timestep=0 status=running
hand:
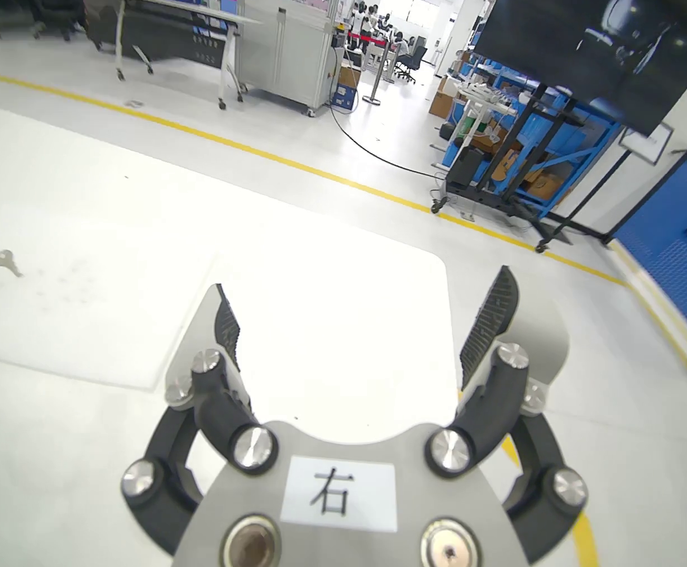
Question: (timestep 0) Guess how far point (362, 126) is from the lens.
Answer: Estimated at 2.93 m.

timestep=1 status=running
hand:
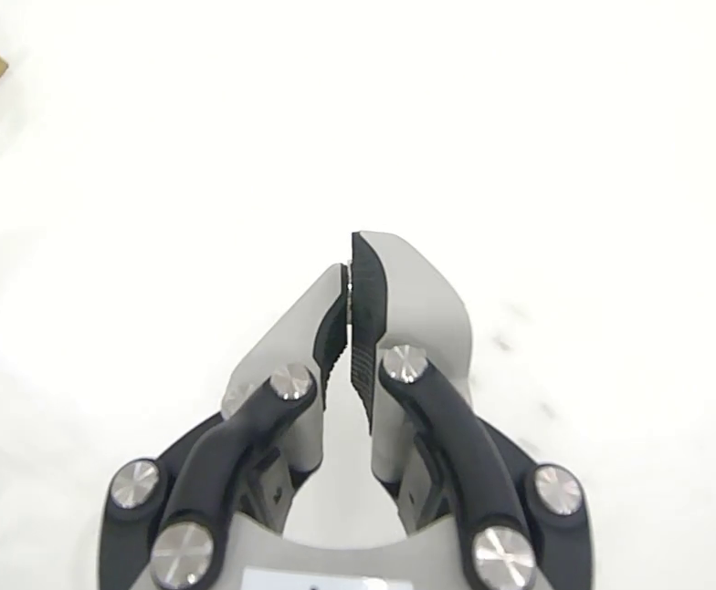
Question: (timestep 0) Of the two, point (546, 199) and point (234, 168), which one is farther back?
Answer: Point (546, 199) lies farther out.

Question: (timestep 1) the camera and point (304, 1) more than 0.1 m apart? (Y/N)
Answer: Y

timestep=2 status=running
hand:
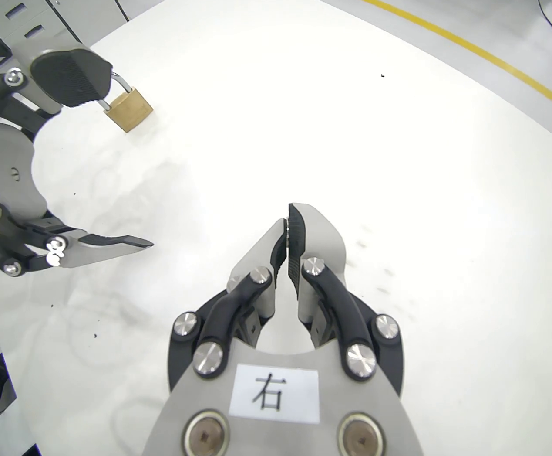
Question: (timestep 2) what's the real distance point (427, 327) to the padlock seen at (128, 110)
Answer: They're about 0.37 m apart.

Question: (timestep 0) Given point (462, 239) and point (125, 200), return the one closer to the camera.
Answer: Point (125, 200).

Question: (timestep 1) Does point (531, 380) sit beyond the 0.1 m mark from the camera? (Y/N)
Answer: Y

